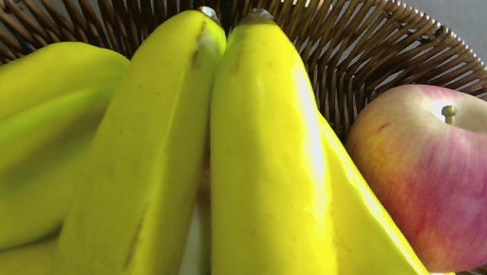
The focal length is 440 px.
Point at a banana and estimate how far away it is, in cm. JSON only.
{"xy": [273, 252], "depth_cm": 10.2}
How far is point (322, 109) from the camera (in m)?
0.243
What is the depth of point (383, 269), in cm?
11.8
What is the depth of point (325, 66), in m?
0.237
